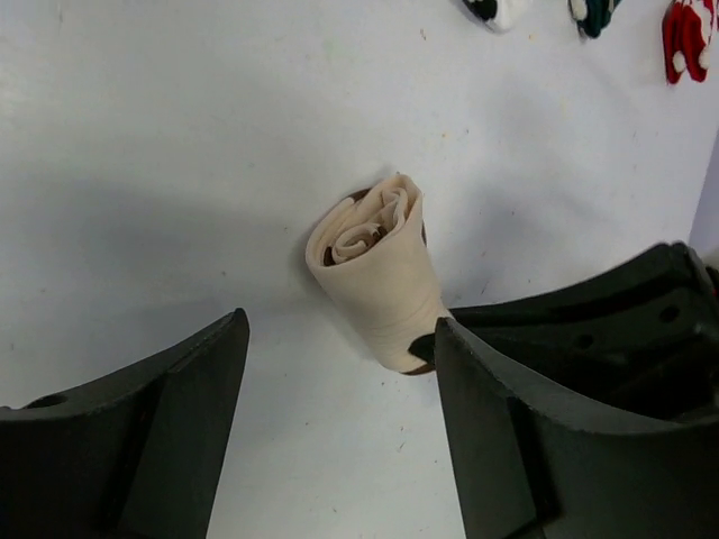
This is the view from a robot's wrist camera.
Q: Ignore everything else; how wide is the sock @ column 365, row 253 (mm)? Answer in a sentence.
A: The sock @ column 365, row 253 is approximately 50 mm in width.
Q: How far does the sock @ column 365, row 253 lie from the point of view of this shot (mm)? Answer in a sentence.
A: The sock @ column 365, row 253 has a depth from the camera of 186 mm.
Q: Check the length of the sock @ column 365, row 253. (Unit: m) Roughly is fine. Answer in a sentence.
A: Taking its longest dimension, the sock @ column 365, row 253 measures about 0.09 m.
